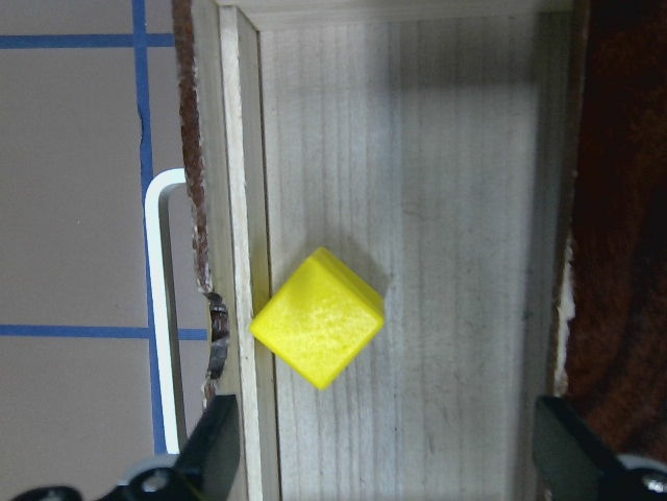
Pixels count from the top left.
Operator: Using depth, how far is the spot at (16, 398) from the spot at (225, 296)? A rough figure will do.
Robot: 32 centimetres.
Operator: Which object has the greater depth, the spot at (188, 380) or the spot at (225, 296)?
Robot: The spot at (188, 380).
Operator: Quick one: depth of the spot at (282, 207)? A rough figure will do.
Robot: 27 centimetres.
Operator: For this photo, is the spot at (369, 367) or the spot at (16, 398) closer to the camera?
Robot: The spot at (369, 367).
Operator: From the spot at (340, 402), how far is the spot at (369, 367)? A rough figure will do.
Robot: 3 centimetres.
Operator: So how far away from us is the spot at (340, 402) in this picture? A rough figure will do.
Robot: 29 centimetres.
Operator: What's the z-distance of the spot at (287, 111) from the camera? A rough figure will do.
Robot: 26 centimetres.
